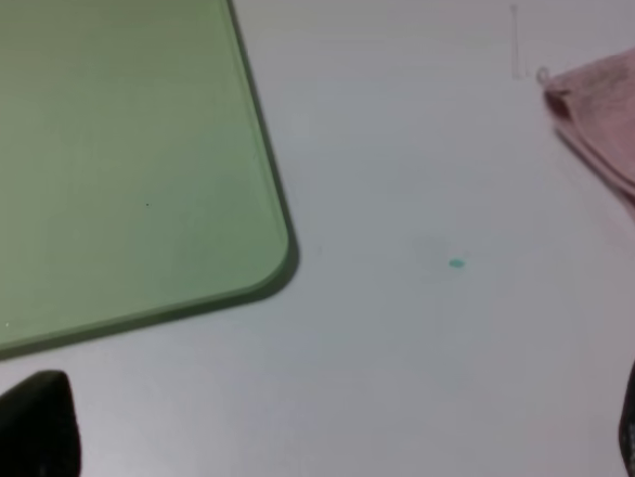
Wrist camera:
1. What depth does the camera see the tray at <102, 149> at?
Approximately 471 mm
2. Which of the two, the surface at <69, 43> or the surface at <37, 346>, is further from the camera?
The surface at <69, 43>
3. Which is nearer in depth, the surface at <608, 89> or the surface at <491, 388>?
The surface at <491, 388>
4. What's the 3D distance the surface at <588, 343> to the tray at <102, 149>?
Approximately 344 mm
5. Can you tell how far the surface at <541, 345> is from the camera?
Approximately 377 mm
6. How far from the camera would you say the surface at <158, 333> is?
Approximately 393 mm
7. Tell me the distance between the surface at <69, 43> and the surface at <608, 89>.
Approximately 407 mm
